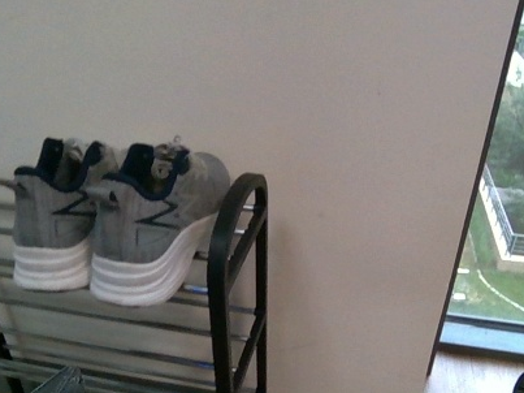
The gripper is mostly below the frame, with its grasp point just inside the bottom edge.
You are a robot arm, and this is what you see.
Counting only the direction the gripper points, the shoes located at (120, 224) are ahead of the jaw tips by 34 cm.
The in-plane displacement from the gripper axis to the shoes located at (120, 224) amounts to 13 cm to the left and 12 cm down.
